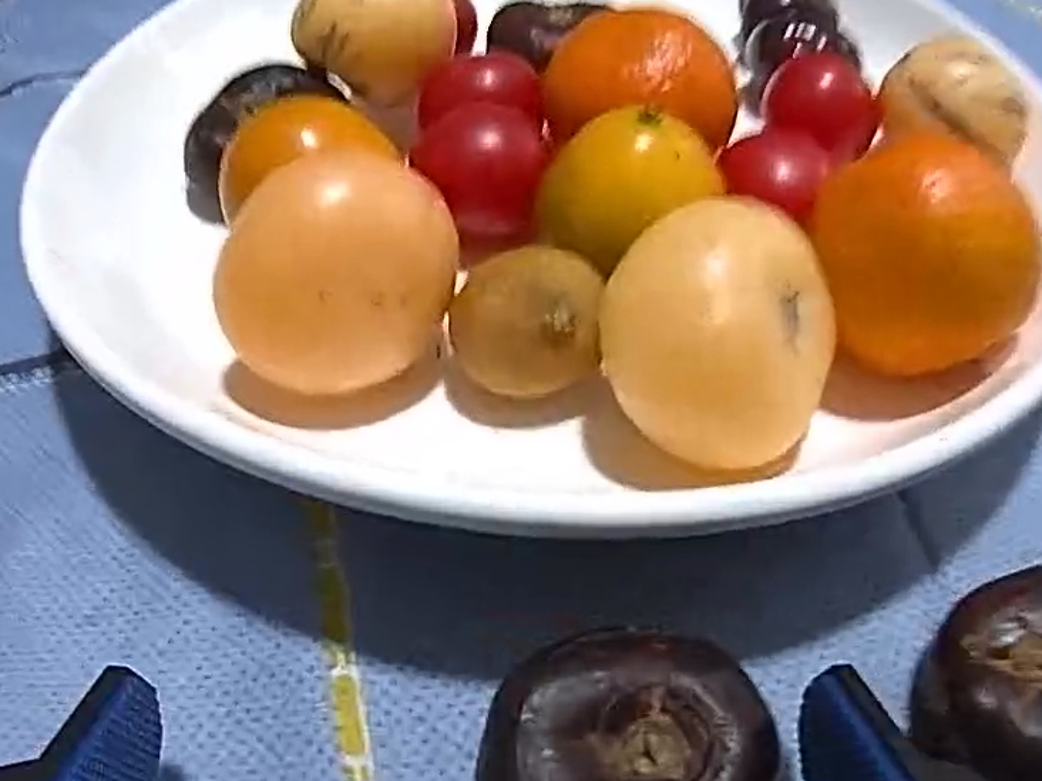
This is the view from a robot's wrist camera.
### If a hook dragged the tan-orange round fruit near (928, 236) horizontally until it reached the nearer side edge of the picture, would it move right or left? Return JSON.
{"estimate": "right"}

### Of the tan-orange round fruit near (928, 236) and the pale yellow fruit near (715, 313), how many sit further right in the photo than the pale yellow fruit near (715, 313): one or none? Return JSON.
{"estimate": "one"}

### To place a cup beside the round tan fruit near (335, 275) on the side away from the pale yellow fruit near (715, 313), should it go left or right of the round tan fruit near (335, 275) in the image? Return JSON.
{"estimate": "left"}

